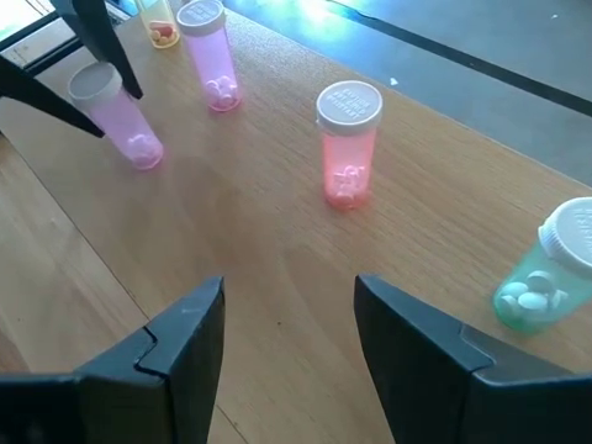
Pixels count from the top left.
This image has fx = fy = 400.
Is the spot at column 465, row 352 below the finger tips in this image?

Yes.

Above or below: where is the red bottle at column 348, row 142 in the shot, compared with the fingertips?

The red bottle at column 348, row 142 appears above the fingertips in the shot.

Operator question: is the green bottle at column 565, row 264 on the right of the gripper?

Yes.

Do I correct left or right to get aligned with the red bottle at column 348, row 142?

Right.

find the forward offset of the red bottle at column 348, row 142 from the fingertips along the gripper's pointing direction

2.8 inches or so.

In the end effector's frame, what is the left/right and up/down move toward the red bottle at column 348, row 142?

Go 1.0 inches right and 1.1 inches up.

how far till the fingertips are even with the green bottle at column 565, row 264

0.4 inches from the fingertips.

